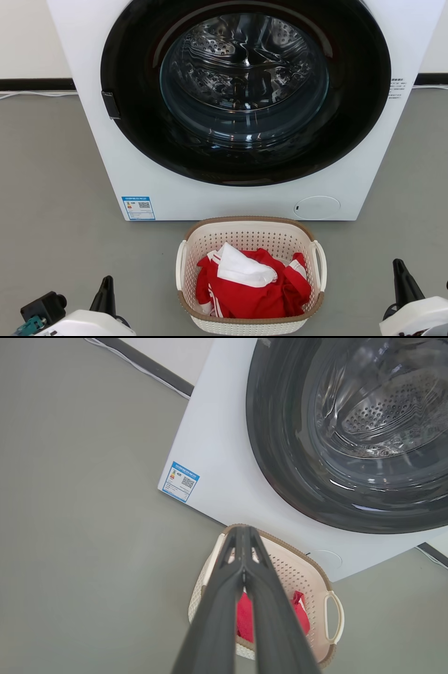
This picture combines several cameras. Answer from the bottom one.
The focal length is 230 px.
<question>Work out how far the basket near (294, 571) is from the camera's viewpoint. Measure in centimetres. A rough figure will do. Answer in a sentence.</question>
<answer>The range from the camera to the basket near (294, 571) is 59 cm.</answer>
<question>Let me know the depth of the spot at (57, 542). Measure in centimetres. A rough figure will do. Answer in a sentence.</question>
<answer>Seen from the camera, the spot at (57, 542) lies at a depth of 46 cm.</answer>
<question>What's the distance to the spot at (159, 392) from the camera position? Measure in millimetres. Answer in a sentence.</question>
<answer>Measured from the camera, the spot at (159, 392) is 914 mm away.</answer>
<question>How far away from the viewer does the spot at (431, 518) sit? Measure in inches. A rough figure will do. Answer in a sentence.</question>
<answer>The camera is separated from the spot at (431, 518) by 17 in.</answer>
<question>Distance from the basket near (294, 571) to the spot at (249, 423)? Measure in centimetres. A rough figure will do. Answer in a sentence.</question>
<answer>The spot at (249, 423) and the basket near (294, 571) are 40 cm apart.</answer>
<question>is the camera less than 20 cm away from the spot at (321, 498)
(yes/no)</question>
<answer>no</answer>
